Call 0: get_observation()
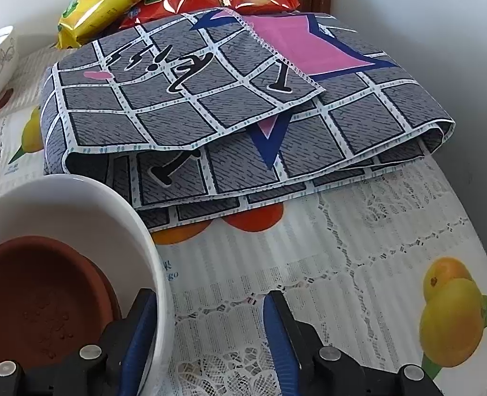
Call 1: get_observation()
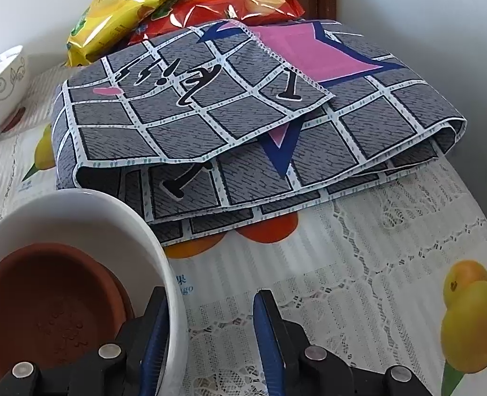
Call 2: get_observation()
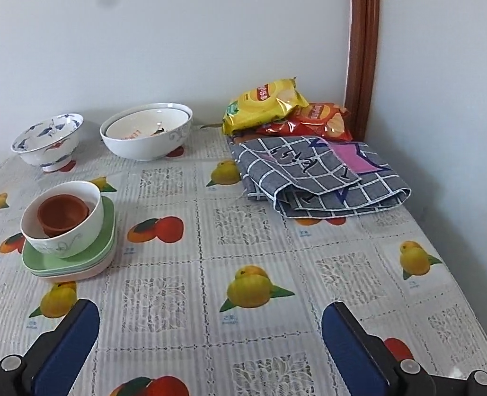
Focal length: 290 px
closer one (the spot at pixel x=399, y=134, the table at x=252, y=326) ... the table at x=252, y=326
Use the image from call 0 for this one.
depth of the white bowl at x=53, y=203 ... 0.113 m
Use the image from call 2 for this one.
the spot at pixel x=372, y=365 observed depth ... 0.072 m
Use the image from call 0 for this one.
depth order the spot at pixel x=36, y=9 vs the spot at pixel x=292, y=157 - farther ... the spot at pixel x=36, y=9
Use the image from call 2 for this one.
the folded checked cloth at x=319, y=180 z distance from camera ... 0.458 m
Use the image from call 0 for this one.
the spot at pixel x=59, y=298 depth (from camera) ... 0.107 m
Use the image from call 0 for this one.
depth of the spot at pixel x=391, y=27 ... 0.307 m
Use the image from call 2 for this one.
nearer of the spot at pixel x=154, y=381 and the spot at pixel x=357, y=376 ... the spot at pixel x=357, y=376
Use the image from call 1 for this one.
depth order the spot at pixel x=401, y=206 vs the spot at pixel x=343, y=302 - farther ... the spot at pixel x=401, y=206
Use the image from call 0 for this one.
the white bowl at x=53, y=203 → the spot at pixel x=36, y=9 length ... 0.409 m
